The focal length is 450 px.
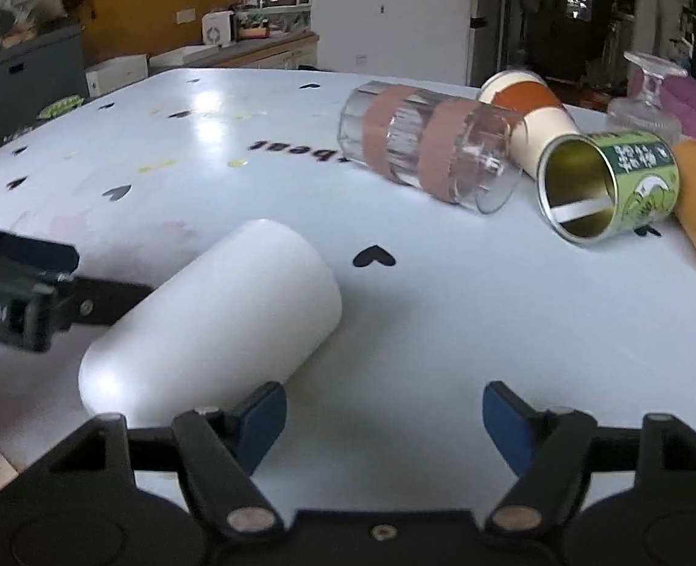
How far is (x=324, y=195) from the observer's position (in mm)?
338

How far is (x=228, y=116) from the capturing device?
515 millimetres

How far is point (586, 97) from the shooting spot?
2418 millimetres

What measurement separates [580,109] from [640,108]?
270 millimetres

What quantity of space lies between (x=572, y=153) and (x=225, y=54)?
92.22 inches

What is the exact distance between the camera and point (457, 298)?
238 mm

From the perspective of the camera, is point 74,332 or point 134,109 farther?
point 134,109

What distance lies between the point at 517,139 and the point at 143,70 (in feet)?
6.86

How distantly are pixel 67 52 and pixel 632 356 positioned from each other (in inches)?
83.32

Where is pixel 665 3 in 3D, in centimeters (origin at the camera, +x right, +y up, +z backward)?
(165.8, 150.5, -162.5)

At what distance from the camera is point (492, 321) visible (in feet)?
0.73

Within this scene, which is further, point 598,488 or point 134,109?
point 134,109

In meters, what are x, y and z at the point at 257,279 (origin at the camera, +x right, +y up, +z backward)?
(-0.034, 0.001, -0.167)

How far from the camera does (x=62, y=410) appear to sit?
181 millimetres

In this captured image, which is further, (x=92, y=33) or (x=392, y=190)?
(x=92, y=33)

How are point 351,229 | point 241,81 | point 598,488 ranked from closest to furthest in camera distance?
point 598,488
point 351,229
point 241,81

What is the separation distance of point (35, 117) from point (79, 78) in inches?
10.94

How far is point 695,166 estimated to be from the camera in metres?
0.25

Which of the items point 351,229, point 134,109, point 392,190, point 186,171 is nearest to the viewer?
point 351,229

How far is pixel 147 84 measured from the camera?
73.8cm

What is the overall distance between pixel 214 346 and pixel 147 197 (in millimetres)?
257

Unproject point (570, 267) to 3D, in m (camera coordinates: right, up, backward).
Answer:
(0.137, 0.010, -0.256)

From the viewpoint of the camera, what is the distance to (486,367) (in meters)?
0.20
